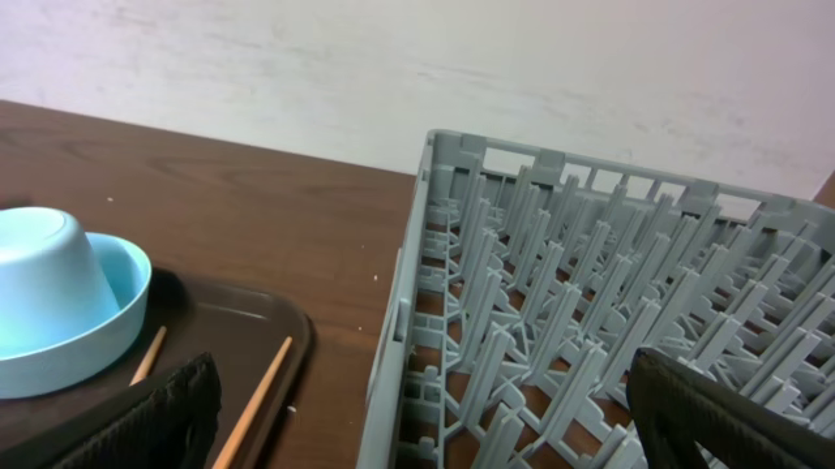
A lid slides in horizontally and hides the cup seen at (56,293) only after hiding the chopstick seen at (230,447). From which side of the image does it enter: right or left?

right

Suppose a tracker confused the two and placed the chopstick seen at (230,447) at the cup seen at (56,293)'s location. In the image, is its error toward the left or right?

left

